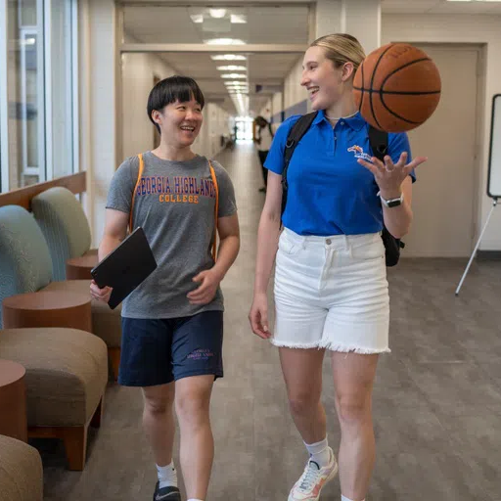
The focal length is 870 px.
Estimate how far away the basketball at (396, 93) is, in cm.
241.6
